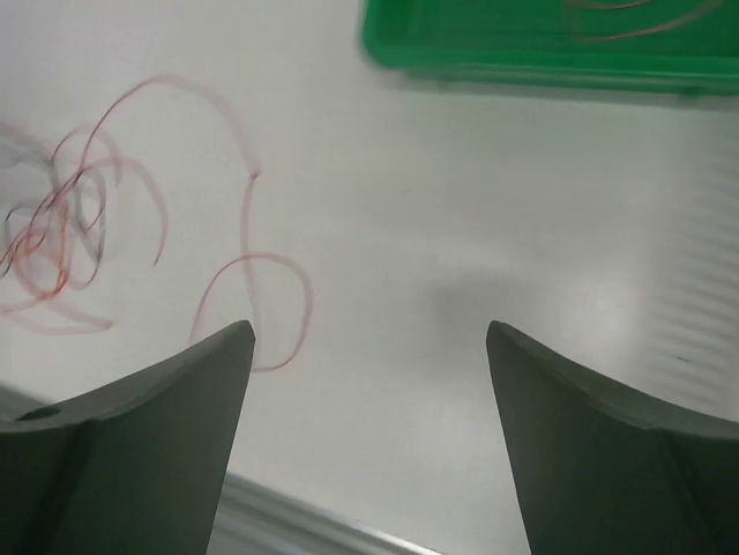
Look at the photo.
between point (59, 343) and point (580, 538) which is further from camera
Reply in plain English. My answer is point (59, 343).
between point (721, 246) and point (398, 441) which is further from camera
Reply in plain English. My answer is point (398, 441).
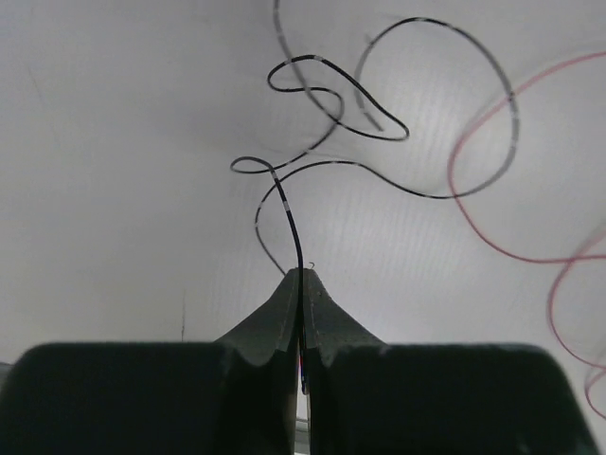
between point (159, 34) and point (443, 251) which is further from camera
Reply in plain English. My answer is point (443, 251).
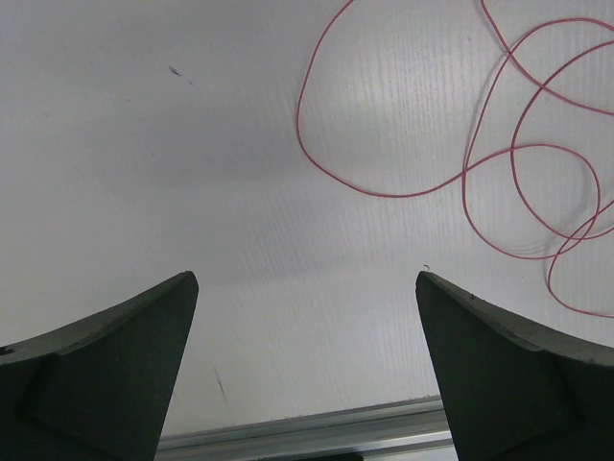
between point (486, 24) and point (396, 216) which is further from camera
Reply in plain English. My answer is point (396, 216).
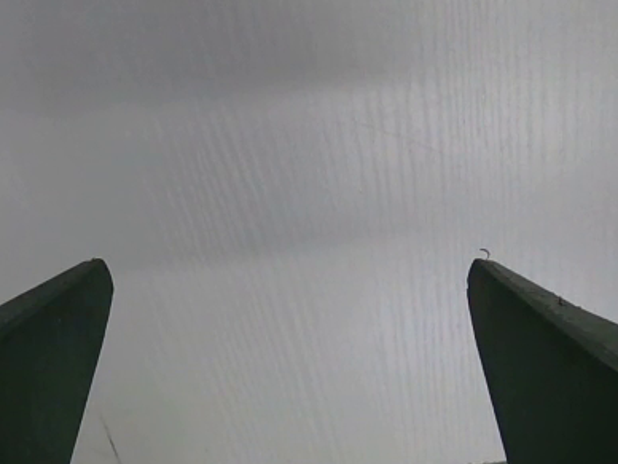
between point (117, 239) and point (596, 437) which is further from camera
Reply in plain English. My answer is point (117, 239).
